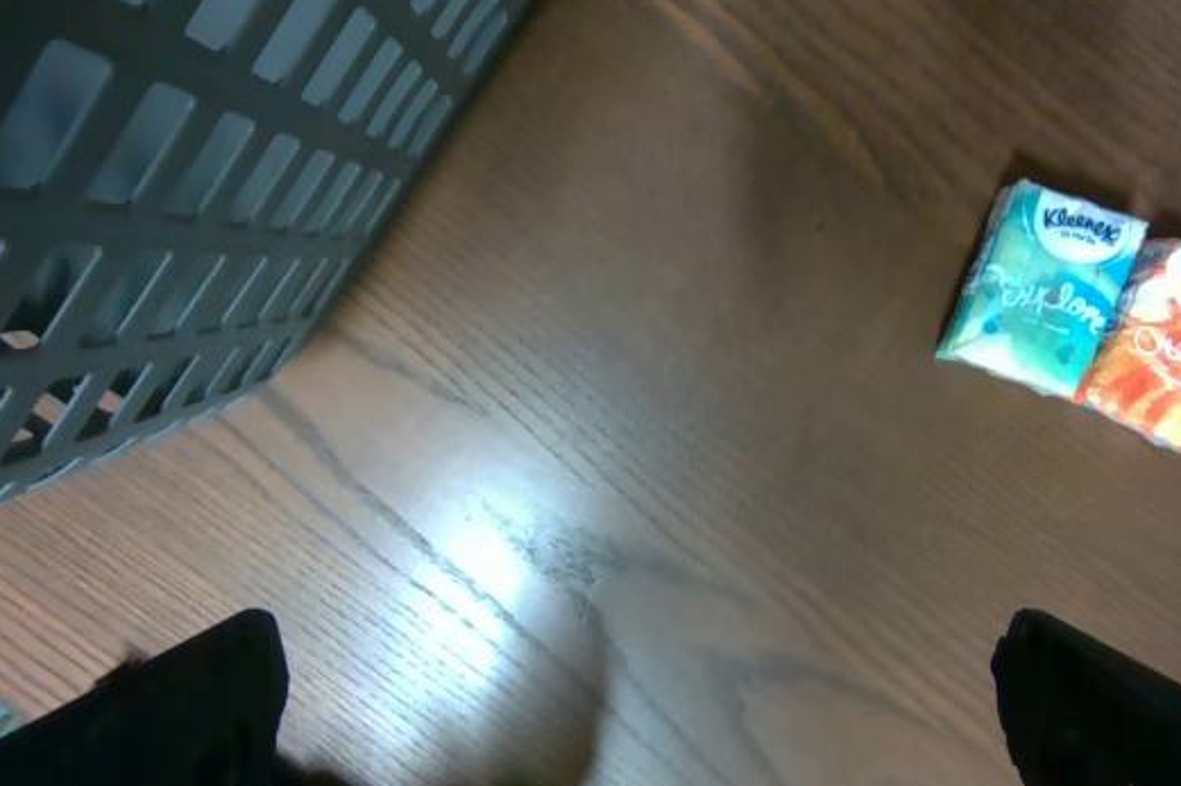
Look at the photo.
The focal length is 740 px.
Input: Teleop here, how wide is the green packet at pixel (1059,250) so I can set the jaws (m)?
Output: Something like 0.055 m.
Input: How far off is the green packet at pixel (1059,250) from whoever took this picture (m)?
Output: Its depth is about 0.281 m.
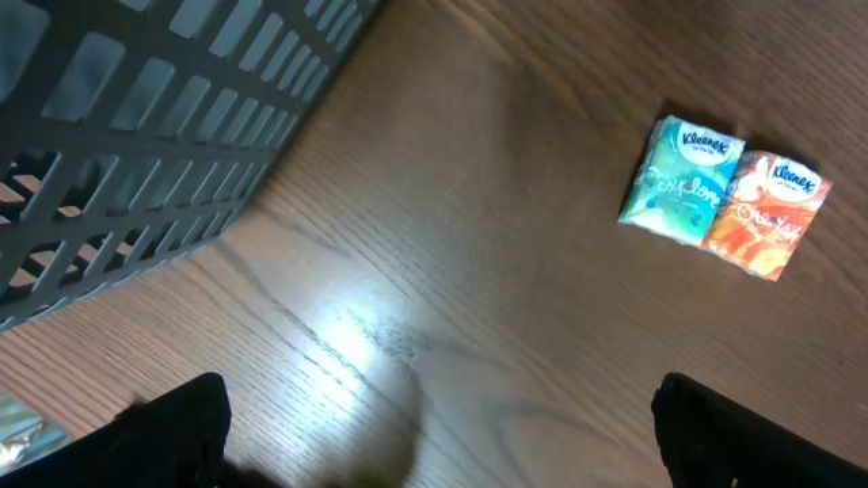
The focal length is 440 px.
Input: How far off is the green packet at pixel (676,197) from whoever took this picture (m)?
Output: Its depth is about 0.284 m.
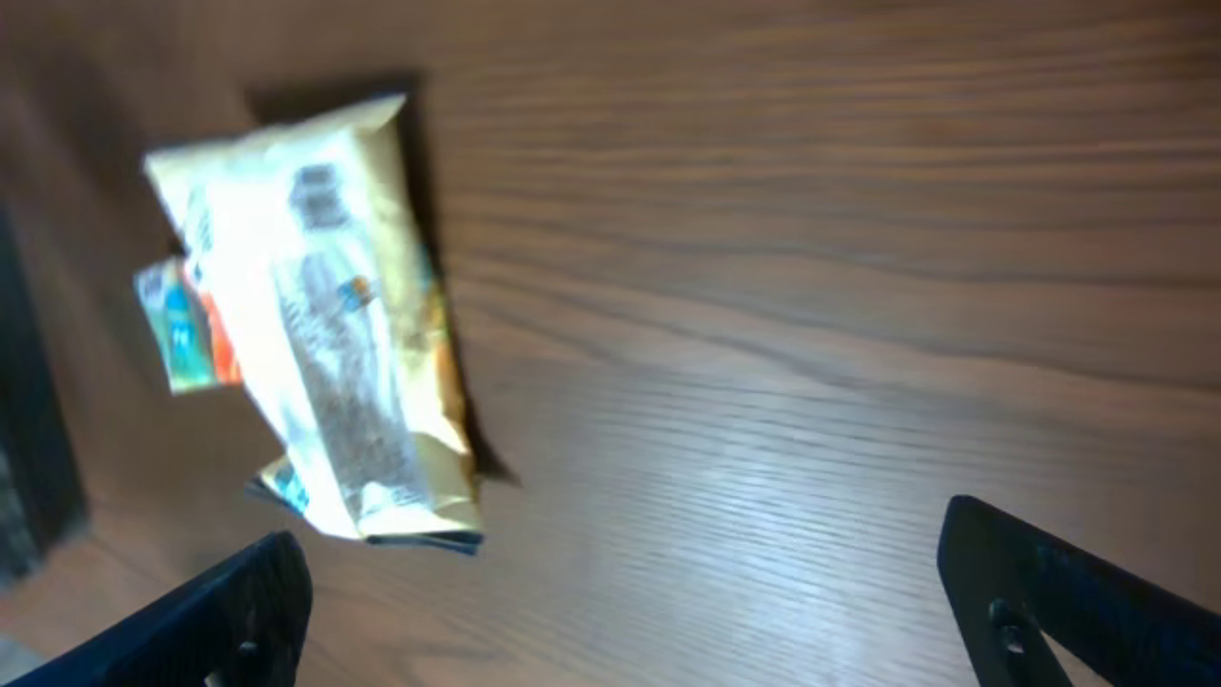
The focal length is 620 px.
Input: How far off is the barcode at pixel (315,199) from whoever took this picture (m)?
Output: Its depth is about 0.250 m.
